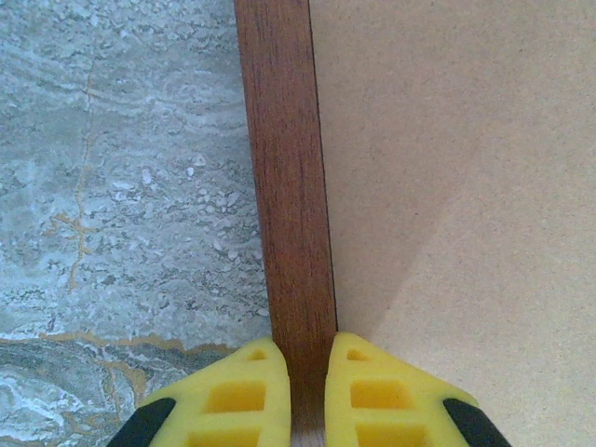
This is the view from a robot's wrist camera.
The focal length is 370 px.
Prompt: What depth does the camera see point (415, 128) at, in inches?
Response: The camera is 3.7 inches from point (415, 128).

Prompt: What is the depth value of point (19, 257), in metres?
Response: Maybe 0.091 metres.

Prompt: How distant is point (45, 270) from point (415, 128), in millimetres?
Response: They're about 102 millimetres apart.

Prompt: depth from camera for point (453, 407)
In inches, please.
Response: Looks like 2.4 inches.

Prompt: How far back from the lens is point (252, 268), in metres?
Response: Roughly 0.097 metres.

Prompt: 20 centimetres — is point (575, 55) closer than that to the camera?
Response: yes

